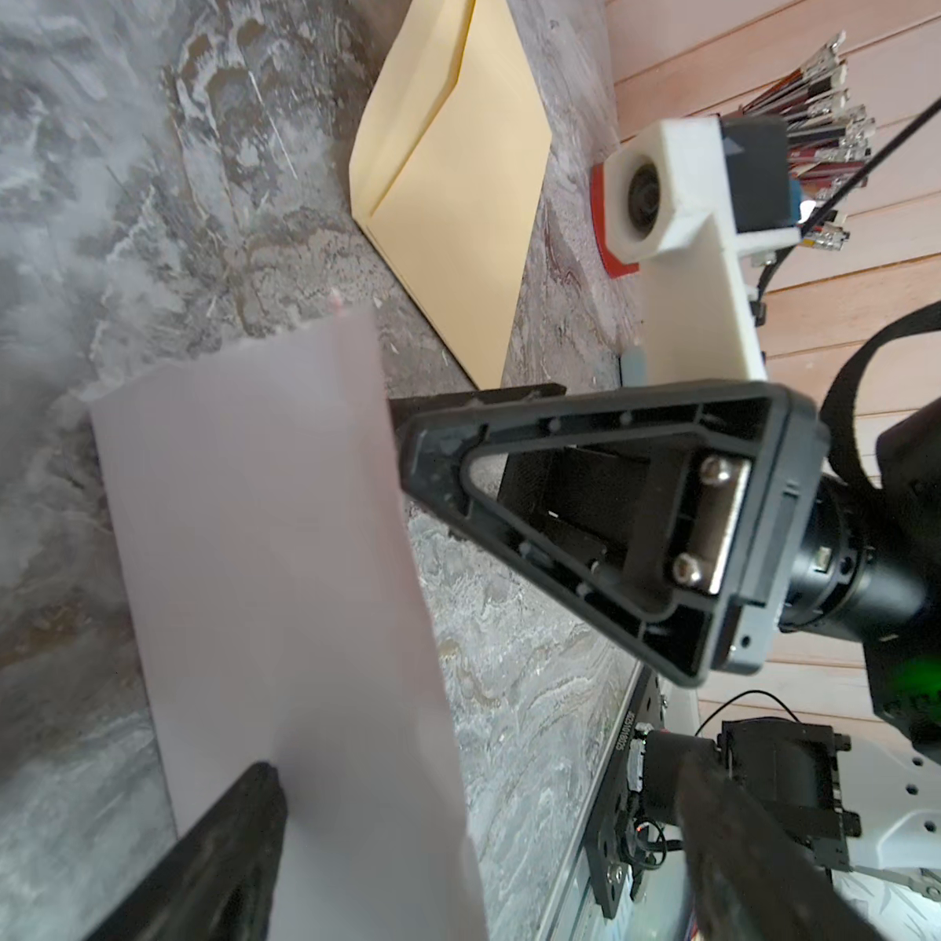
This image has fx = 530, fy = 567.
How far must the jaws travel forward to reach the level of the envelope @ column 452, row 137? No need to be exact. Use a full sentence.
The forward distance from the fingertips along the gripper's pointing direction to the envelope @ column 452, row 137 is 0.22 m.

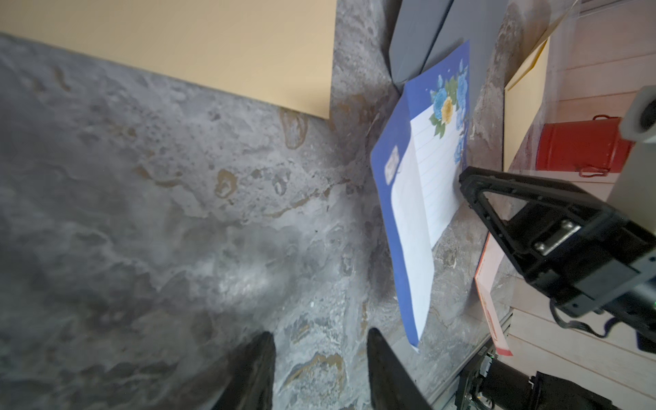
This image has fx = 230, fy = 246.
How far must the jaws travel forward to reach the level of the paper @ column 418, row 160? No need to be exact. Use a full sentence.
The forward distance from the fingertips along the gripper's pointing direction to the paper @ column 418, row 160 is 0.08 m.

